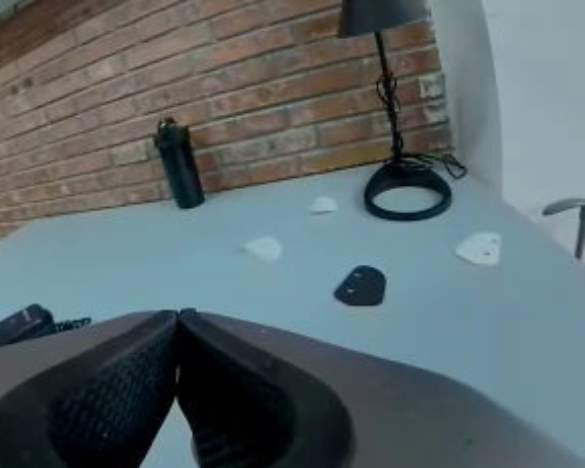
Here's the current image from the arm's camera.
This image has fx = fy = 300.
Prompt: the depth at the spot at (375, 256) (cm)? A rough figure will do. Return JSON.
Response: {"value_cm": 43}

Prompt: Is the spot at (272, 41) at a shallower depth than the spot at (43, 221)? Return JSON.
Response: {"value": true}

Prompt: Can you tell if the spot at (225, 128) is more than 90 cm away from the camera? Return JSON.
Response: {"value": false}

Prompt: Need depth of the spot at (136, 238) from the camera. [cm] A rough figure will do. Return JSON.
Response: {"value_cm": 58}

